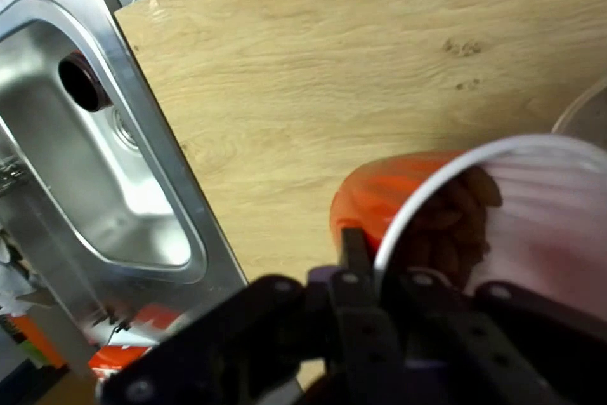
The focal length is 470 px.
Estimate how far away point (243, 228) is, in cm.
59.1
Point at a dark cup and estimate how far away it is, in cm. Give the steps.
Position in the image: (82, 84)
Edge pixels: (65, 58), (97, 111)
Size in pixels = sqrt((97 - 65)**2 + (111 - 58)**2) = 62 px
True size ~ 9.4 cm
Depth = focal length * true size / size in pixels = 470 * 9.4 / 62 = 71.3 cm
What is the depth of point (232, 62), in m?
0.444
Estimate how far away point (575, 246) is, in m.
0.164
